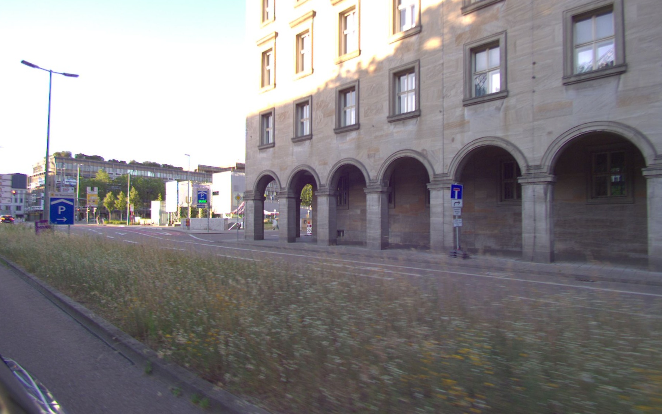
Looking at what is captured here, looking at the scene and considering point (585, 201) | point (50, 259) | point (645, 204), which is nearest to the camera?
point (50, 259)

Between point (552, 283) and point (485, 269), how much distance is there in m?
2.83

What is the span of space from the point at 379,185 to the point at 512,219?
642cm

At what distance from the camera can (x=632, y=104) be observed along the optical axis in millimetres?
11819

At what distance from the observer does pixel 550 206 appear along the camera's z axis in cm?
1332

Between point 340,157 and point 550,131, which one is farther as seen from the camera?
point 340,157

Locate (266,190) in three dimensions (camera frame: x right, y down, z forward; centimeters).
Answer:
(-478, -122, 2727)

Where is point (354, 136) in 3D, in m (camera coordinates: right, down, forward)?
(1.28, -3.65, 19.59)

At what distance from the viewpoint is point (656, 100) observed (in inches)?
450

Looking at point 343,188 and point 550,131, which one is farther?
point 343,188

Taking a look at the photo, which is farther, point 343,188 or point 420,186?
point 343,188

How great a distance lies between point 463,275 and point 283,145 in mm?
15340

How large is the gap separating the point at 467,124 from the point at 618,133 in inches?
199

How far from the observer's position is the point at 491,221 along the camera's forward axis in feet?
59.3

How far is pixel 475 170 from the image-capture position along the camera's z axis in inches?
735

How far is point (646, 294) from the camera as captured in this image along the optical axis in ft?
28.6

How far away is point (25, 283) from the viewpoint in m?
8.03

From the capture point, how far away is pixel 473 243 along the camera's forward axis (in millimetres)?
18593

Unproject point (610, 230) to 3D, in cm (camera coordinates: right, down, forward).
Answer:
(1129, 93, 1492)

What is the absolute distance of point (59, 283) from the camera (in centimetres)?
724

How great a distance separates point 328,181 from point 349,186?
375 centimetres

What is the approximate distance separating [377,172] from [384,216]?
87.5 inches

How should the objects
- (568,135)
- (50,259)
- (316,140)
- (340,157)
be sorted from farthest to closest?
(316,140) → (340,157) → (568,135) → (50,259)
